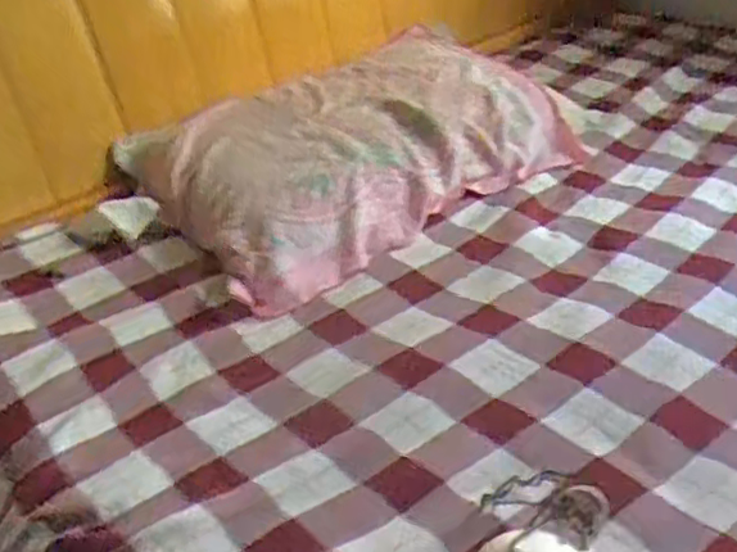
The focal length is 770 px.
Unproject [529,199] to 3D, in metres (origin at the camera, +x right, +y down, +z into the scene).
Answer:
(0.213, -0.101, 1.011)

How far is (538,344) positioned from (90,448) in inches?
17.47

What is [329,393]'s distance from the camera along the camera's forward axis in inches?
29.90

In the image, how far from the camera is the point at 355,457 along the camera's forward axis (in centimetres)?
68.2

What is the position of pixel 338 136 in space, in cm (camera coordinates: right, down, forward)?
(-4.2, -19.2, 105.4)

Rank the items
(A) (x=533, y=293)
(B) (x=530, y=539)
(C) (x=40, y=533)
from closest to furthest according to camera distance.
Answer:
(B) (x=530, y=539)
(C) (x=40, y=533)
(A) (x=533, y=293)

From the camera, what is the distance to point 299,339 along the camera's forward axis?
83.0 centimetres

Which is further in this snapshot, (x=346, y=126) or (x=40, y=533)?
(x=346, y=126)

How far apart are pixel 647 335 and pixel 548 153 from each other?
1.313 ft

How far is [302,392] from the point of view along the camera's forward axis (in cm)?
76.7

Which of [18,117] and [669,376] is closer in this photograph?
[669,376]

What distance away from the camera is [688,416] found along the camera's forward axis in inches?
26.56

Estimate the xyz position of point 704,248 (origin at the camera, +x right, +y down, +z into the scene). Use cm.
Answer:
(38.6, -3.2, 88.1)

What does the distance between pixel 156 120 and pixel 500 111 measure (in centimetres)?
53.3

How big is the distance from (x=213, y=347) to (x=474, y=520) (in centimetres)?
36.4

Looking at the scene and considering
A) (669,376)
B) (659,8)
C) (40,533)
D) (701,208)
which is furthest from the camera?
(659,8)

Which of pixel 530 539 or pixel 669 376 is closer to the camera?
pixel 530 539

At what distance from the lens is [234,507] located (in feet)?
2.114

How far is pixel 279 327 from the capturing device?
84.7 centimetres

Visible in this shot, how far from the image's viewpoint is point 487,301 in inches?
33.75

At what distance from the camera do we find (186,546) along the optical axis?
1.982ft

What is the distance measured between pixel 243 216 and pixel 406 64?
0.385 metres

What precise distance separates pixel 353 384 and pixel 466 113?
1.657 feet
